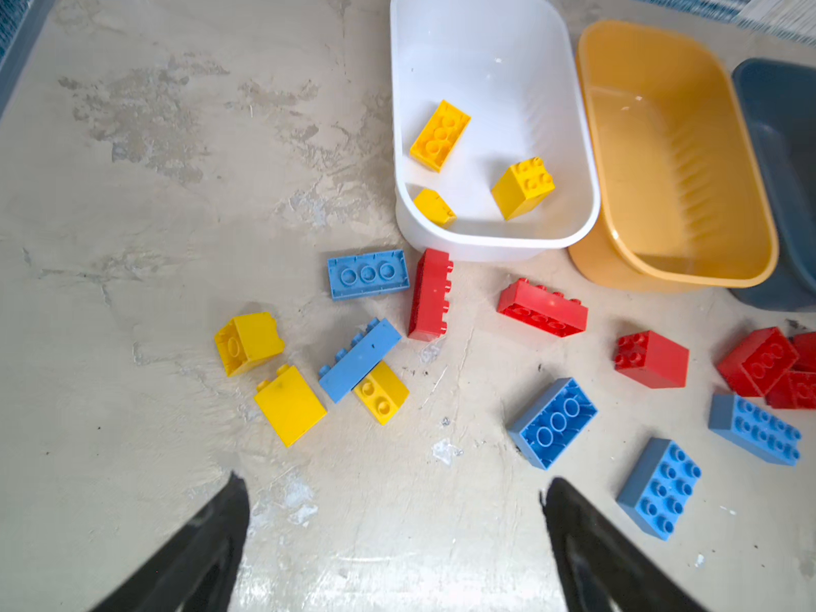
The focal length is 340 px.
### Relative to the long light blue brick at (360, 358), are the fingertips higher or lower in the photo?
lower

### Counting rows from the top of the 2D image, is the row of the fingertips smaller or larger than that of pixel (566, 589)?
smaller

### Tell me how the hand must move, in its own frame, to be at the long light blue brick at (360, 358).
left: 1.1 in, down: 2.2 in, forward: 5.3 in

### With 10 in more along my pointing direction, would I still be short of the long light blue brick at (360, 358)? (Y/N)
N

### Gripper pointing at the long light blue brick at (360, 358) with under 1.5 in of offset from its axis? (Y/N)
N

